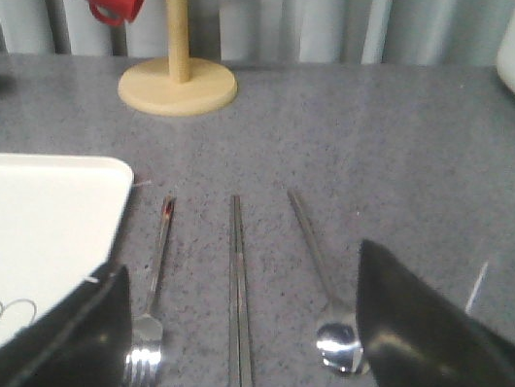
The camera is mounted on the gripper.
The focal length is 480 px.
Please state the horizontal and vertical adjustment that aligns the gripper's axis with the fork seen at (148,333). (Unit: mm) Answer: The sideways and vertical offset from the gripper's axis to the fork seen at (148,333) is 61 mm to the left and 141 mm down.
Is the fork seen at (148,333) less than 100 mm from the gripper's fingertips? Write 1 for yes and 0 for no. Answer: 0
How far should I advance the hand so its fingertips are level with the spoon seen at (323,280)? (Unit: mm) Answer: The approach depth from the fingertips to the spoon seen at (323,280) is about 204 mm.
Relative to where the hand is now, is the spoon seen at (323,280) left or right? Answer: With respect to the fingers, the spoon seen at (323,280) is located on the right.
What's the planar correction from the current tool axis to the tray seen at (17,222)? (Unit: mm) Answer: The alignment correction needed for the tray seen at (17,222) in gripper coordinates is 184 mm to the left and 114 mm down.
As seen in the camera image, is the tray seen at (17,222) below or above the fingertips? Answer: In the camera image, the tray seen at (17,222) is above the fingertips.
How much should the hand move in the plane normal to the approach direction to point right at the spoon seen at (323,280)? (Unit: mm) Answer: The in-plane displacement from the gripper axis to the spoon seen at (323,280) amounts to 59 mm to the right and 136 mm down.
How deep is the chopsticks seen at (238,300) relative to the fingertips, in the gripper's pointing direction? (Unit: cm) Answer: Moving straight along its axis, the tool tip reaches the level of the chopsticks seen at (238,300) after 18.5 cm.
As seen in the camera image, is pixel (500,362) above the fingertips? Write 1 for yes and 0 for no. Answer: 0.
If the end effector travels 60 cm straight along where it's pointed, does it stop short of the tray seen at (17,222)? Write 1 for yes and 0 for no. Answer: 0
